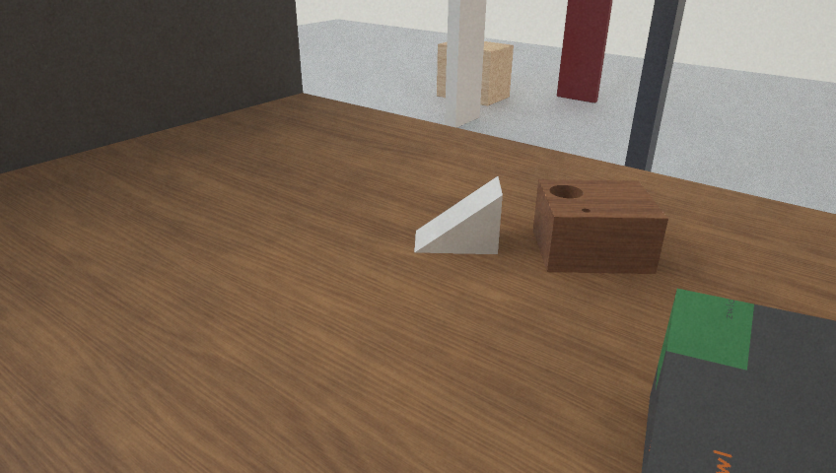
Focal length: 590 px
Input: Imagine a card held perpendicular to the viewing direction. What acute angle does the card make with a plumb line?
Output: about 28 degrees
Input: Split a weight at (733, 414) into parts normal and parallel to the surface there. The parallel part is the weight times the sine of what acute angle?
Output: about 35 degrees
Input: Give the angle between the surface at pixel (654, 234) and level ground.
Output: about 90 degrees
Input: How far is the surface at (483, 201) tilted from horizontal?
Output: about 37 degrees
